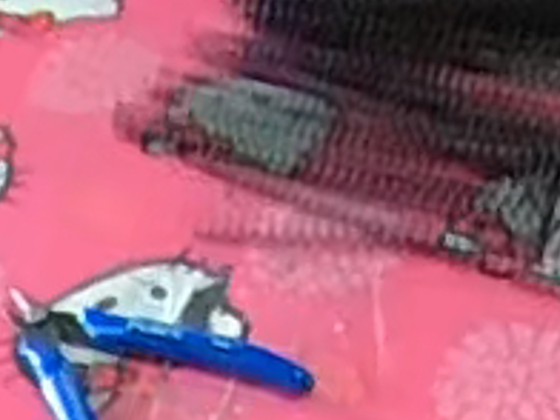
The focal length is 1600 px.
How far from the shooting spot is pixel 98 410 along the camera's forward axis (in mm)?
563

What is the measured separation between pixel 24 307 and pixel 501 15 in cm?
25.9

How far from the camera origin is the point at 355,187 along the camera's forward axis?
656 mm

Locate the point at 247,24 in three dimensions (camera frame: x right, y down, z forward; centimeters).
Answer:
(-1.5, -8.4, 72.9)

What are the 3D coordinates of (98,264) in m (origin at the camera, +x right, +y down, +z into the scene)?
(-0.072, 0.022, 0.633)

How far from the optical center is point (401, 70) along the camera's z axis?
70.9 cm

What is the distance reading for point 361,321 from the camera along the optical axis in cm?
58.9

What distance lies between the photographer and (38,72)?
754 millimetres

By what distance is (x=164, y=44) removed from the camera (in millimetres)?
780

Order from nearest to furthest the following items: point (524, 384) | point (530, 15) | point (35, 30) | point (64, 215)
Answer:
point (524, 384), point (64, 215), point (530, 15), point (35, 30)

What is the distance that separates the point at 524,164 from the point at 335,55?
116 mm

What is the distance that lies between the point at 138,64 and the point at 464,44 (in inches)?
6.06

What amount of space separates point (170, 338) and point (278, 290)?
0.189 feet

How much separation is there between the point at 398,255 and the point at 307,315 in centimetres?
4.8

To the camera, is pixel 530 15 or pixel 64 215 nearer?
pixel 64 215

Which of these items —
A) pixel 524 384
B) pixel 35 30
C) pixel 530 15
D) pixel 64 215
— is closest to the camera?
pixel 524 384

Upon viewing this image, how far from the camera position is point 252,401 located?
0.554 meters

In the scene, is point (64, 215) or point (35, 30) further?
point (35, 30)

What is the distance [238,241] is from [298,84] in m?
0.105

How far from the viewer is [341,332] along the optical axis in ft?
1.919

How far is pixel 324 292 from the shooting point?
1.997ft

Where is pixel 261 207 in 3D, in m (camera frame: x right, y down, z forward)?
(-0.008, -0.001, 0.651)
